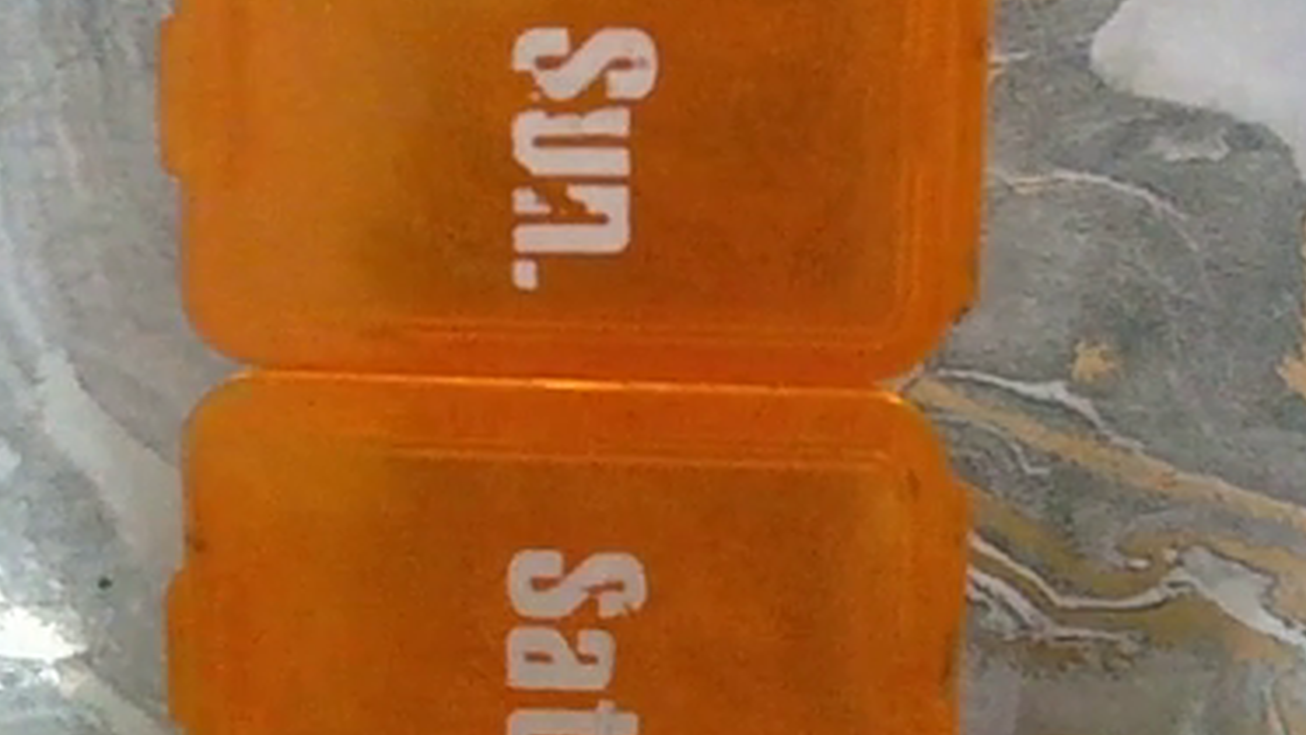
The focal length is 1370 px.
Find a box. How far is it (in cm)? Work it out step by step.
Pixel: (334, 607)
Opposite edges: (168, 636), (956, 662)
Apparent size = sqrt((956 - 168)^2 + (662 - 636)^2) = 788 px
Real size: about 4.0 cm
Distance = focal length * real size / apparent size = 1370 * 4.0 / 788 = 7.0 cm
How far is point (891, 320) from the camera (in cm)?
6.7
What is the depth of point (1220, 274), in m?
0.090
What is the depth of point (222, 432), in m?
0.068
